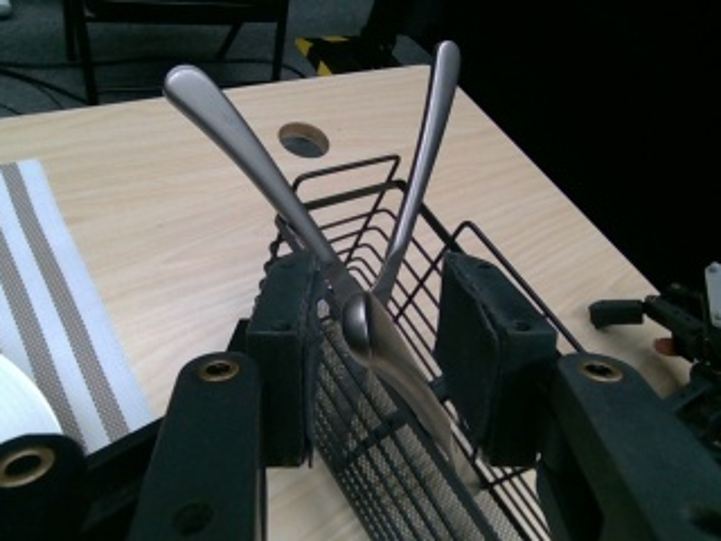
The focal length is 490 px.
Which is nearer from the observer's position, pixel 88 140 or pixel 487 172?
pixel 88 140

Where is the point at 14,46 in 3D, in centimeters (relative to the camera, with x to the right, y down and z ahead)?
(-94.7, -61.4, 129.0)

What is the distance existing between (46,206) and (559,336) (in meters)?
0.406

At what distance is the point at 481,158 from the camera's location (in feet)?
1.726

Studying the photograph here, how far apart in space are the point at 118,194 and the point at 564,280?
1.263 ft

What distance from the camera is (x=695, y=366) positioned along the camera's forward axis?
34.8 cm

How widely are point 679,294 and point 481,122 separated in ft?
0.917

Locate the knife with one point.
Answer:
(415, 395)

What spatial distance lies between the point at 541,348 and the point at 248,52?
5.572 feet

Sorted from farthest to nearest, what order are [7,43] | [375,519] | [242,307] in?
[7,43]
[242,307]
[375,519]

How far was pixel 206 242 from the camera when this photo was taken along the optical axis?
14.11 inches

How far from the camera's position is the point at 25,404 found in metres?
0.230

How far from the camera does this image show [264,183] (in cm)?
20.7

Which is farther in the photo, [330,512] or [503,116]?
[503,116]

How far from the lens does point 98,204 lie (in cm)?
34.8

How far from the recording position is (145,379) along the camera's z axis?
0.947 ft

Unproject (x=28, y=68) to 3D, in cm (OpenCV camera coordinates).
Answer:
(-88.6, -53.8, 125.8)

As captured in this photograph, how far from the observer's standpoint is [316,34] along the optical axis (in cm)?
177.0
